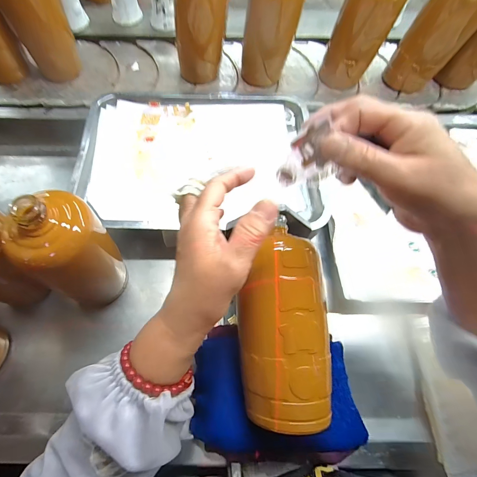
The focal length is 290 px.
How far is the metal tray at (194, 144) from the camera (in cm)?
42.8
